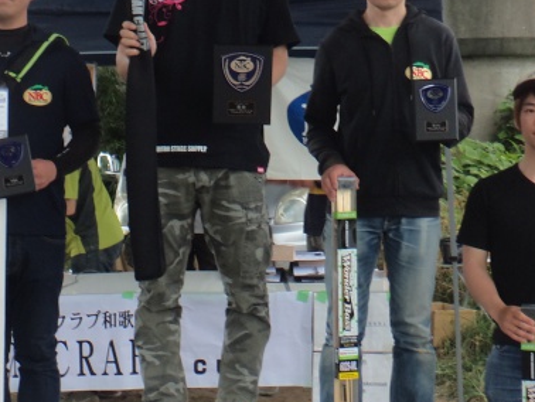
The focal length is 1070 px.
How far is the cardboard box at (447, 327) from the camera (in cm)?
620.7
